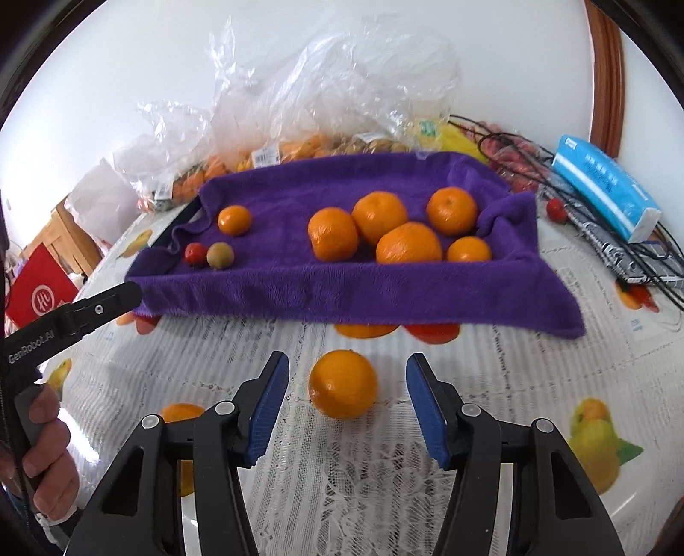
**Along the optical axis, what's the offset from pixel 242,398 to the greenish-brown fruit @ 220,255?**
12.5 cm

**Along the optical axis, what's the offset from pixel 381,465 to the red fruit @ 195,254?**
10.5 cm

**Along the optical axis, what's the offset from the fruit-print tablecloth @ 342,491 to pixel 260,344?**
6.6 cm

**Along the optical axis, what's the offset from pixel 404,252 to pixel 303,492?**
-5.4 cm

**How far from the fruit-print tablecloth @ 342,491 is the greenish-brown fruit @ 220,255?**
19.5 cm

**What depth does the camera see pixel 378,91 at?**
21.9 cm

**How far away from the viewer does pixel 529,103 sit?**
30.7 cm

